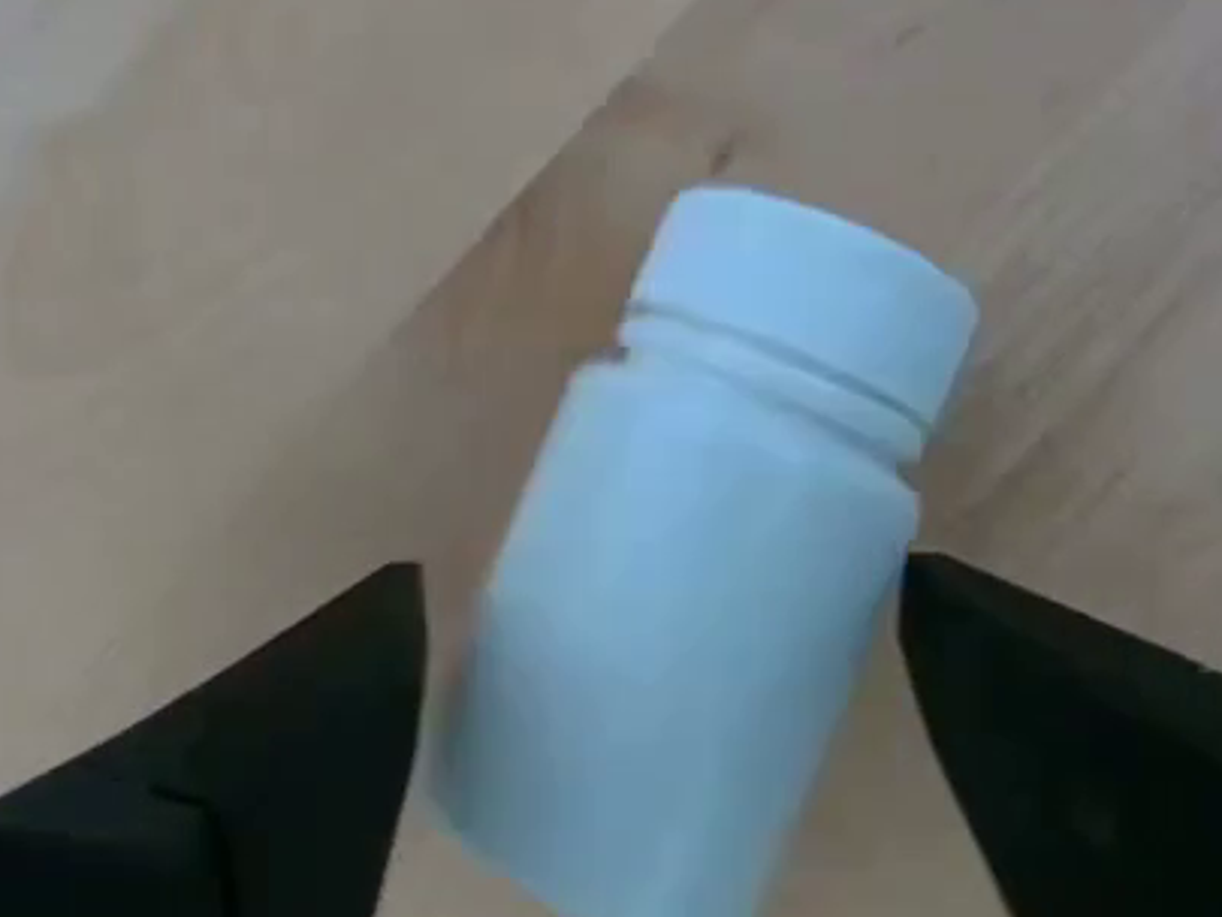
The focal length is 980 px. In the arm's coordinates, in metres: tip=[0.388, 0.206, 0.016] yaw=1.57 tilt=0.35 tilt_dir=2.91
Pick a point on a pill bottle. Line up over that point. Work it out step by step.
Pill bottle: pixel (716, 574)
Going straight down, the gripper lands at: (656, 587)
Error right in the picture ≈ 0.003 m
Error up in the picture ≈ 0.004 m
Picture right, in the arm's axes = (cos(yaw), sin(yaw)) = (cos(1.57), sin(1.57)) = (0.001, 1.000)
Picture up, in the arm's axes = (-sin(yaw), cos(yaw)) = (-1.000, 0.001)
Move = error right × picture right + error up × picture up = 0.003 × (0.001, 1.000) + 0.004 × (-1.000, 0.001) = (-0.004, 0.003) m
Target = tip + move = (0.388, 0.206) + (-0.004, 0.003) = (0.384, 0.209) m
Distance to move = √((-0.004)² + 0.003²) = 0.005 m
Lined up before moving (within 0.02 m)? 0.005 < 0.02, so yes
